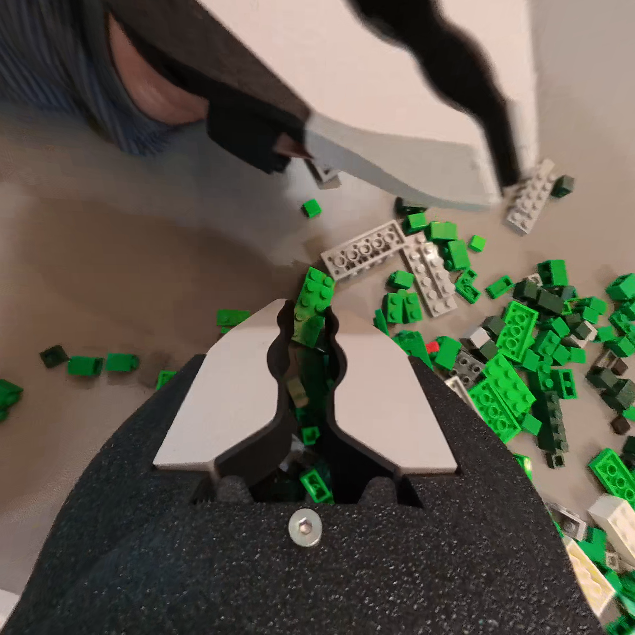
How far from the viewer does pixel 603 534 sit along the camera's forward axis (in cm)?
15.5

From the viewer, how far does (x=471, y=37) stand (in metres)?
0.070

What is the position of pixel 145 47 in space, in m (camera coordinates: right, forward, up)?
(-0.041, 0.071, 0.064)

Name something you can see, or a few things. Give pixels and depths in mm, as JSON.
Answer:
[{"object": "sleeve", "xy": [38, 58], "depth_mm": 112}, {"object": "bright green plate", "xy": [314, 287], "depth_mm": 145}]

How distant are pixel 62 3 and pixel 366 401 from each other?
16.5cm

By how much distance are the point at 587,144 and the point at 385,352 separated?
237 millimetres

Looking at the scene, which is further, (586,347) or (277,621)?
(586,347)

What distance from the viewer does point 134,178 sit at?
150 millimetres

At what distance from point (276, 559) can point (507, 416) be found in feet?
0.513

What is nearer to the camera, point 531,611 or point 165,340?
point 531,611

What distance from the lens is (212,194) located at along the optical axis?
0.512 ft

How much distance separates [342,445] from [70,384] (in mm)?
133

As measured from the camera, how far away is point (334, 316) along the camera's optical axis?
0.115 metres

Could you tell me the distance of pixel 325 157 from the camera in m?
0.082

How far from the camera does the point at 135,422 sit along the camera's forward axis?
69 millimetres

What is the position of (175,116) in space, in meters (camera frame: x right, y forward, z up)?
(-0.057, 0.118, 0.081)

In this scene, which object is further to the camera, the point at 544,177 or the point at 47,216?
the point at 544,177

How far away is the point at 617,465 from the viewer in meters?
0.163
